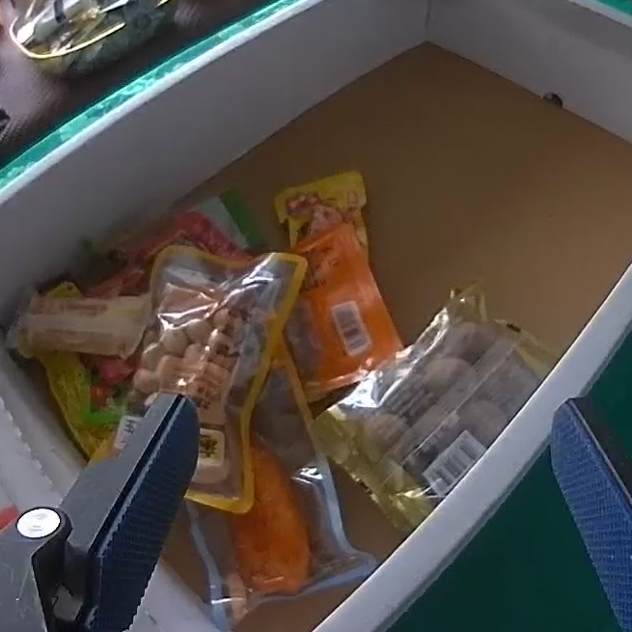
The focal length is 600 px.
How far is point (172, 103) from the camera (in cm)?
37.2
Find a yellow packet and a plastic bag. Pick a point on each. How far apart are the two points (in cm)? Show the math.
Yellow packet: pixel (315, 206), depth ~ 38.7 cm
Plastic bag: pixel (411, 428), depth ~ 25.9 cm
Gap in the image plane ~ 12.0 cm
Depth gap = 38.7 - 25.9 = 12.8 cm
Straight-line distance = sqrt(gap in the image plane**2 + depth gap**2) = sqrt(12.0**2 + 12.8**2) = 17.5 cm
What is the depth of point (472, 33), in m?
0.496
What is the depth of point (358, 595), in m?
0.177
